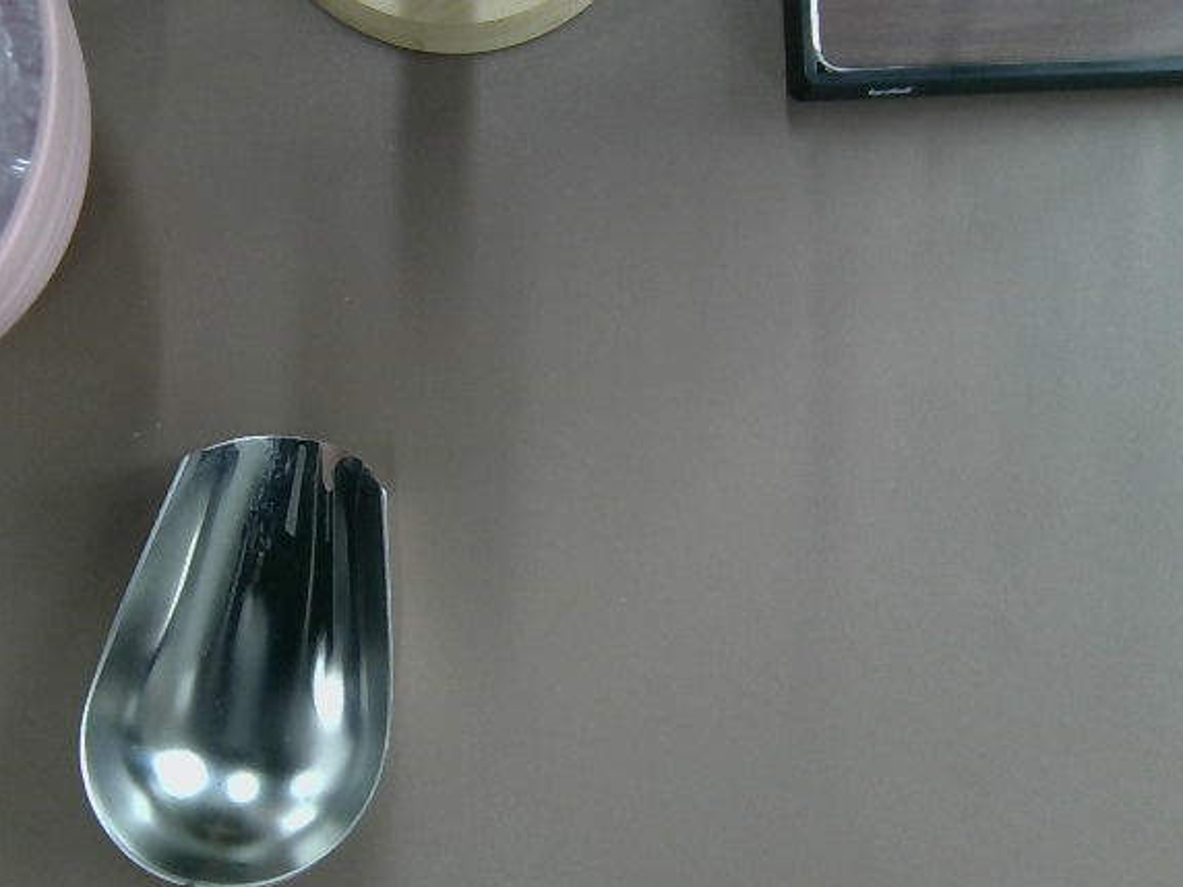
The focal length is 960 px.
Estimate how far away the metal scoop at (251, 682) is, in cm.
31.2
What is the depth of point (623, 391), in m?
0.351
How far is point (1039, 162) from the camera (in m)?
0.353
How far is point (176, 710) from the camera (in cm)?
31.7
